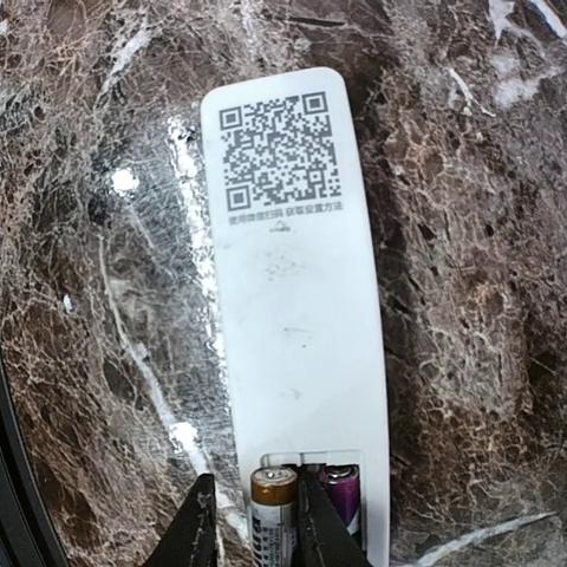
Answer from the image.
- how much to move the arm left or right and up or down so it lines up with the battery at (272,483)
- 0.4 cm to the right / 1.3 cm up.
